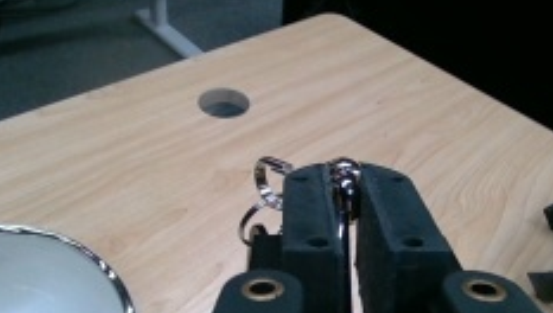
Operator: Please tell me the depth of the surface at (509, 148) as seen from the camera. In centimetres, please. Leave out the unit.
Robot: 49.8
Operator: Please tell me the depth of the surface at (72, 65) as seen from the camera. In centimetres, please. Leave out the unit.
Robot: 163.2
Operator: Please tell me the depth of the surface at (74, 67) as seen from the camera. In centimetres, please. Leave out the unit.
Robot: 162.1
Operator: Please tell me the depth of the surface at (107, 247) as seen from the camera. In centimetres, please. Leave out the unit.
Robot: 35.7
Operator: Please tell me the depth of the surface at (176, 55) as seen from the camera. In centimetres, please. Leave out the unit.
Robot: 174.6
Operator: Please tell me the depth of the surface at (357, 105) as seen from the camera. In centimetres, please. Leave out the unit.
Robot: 52.4
